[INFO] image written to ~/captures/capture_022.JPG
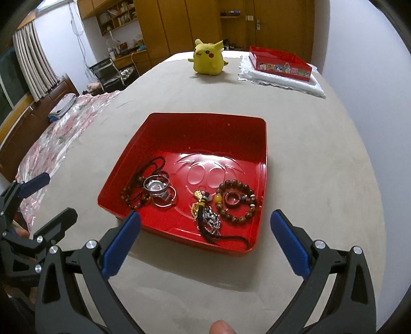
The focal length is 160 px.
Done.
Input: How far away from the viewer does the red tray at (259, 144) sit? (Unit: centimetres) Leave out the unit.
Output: 29.3
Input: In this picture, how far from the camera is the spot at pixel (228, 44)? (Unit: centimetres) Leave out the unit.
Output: 163.2
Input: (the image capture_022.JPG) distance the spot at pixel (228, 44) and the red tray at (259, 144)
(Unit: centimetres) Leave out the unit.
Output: 210.8
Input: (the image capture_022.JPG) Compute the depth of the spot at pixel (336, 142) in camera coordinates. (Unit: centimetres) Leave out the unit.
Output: 30.7
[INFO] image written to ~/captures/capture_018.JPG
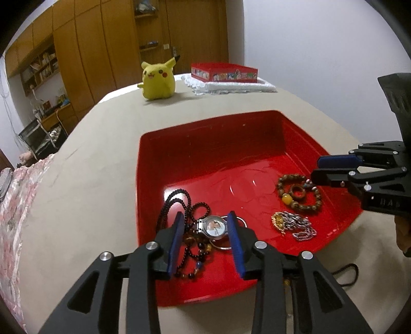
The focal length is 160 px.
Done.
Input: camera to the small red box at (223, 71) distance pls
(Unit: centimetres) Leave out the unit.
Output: 52.0
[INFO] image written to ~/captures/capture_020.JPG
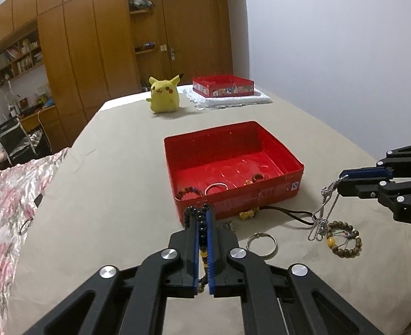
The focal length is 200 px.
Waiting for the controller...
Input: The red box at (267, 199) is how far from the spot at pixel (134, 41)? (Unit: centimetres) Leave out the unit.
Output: 232.8
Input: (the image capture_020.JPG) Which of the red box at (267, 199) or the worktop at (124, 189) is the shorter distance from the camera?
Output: red box
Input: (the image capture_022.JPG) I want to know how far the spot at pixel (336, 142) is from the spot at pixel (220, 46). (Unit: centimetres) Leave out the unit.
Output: 50.6
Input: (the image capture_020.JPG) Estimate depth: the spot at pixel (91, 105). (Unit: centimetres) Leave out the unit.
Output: 196.0
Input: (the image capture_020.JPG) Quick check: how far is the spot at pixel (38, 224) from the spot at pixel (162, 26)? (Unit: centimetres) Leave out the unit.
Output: 271.8
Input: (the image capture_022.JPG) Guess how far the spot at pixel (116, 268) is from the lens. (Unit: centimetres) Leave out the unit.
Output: 6.3
